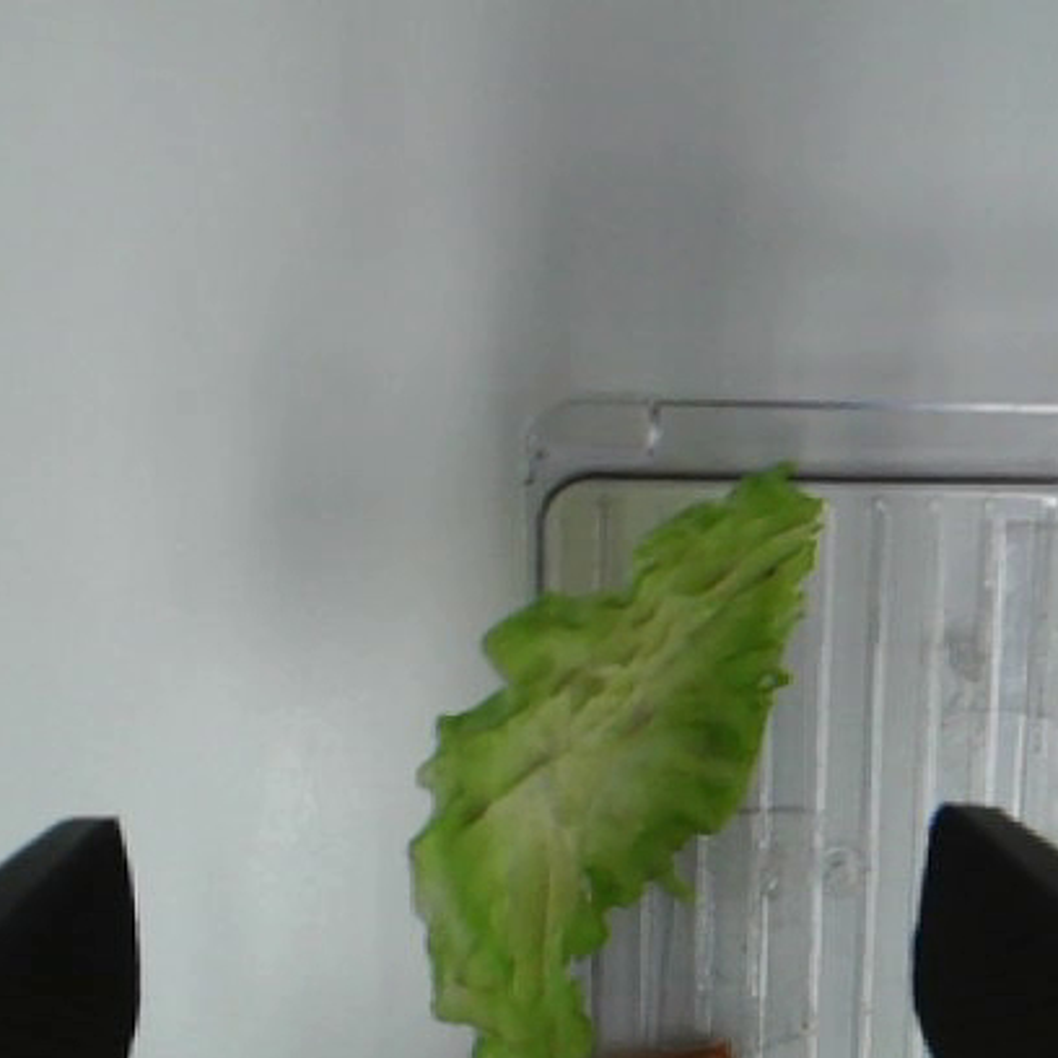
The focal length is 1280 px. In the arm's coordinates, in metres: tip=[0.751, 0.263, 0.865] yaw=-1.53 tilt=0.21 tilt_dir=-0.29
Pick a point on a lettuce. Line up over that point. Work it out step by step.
Lettuce: at (613, 750)
Going straight down, the gripper lands at: (492, 754)
Error right in the picture: about 0.026 m
Error up in the picture: about -0.019 m
Picture right, in the arm's axes = (cos(yaw), sin(yaw)) = (cos(-1.53), sin(-1.53)) = (0.041, -0.999)
Picture up, in the arm's axes = (-sin(yaw), cos(yaw)) = (0.999, 0.041)
Move = error right * picture right + error up * picture up = 0.026 * (0.041, -0.999) + (-0.019) * (0.999, 0.041) = (-0.018, -0.027) m
Target = tip + move = (0.751, 0.263) + (-0.018, -0.027) = (0.733, 0.236) m
Length of the move = sqrt((-0.018)^2 + (-0.027)^2) = 0.032 m
Lined up before moving (within 0.02 m)? 0.032 >= 0.02, so no
